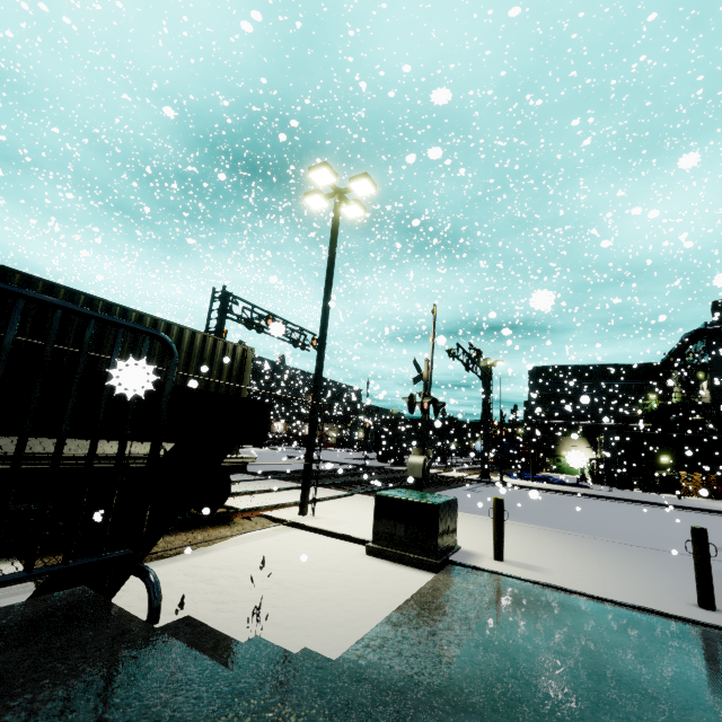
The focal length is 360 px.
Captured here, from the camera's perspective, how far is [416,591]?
545 cm

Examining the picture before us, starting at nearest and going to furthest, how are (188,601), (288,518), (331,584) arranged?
(188,601) → (331,584) → (288,518)

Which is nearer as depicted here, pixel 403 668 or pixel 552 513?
pixel 403 668

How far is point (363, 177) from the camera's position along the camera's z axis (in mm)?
10773

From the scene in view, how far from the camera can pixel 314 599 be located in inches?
197

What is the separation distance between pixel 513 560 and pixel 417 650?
13.8 ft

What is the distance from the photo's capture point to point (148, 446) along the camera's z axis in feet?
22.2

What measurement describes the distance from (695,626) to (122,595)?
779cm

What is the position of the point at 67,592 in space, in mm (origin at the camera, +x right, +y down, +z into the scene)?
(-1068, 842, 1312)

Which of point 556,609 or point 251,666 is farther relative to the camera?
point 556,609

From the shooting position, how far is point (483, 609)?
497 centimetres

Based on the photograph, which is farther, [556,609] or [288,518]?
[288,518]

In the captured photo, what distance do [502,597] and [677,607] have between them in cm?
269

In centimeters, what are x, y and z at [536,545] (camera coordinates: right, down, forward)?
(415, 436, 854)

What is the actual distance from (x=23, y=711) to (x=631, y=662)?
5.52 meters

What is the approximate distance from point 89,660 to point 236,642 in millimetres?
747

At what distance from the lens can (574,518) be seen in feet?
47.9

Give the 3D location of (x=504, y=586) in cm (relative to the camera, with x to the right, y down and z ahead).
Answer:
(236, 369, 592)

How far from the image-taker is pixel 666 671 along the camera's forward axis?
3.86 metres

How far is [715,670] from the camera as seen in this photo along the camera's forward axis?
3963mm

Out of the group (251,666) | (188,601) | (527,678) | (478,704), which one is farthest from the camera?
(188,601)

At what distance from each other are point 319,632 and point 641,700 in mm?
3194

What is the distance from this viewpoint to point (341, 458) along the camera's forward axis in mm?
37781
